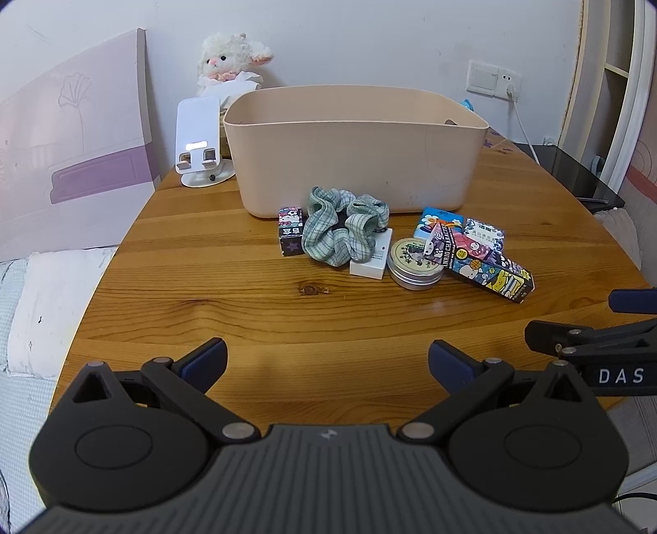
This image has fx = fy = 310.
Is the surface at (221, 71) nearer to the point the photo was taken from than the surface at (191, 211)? nope
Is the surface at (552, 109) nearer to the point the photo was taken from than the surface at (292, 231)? nope
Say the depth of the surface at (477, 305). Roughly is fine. It's 26 cm away.
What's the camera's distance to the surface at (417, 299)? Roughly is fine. Estimated at 26 cm.
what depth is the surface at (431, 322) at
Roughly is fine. I'd estimate 24 cm.
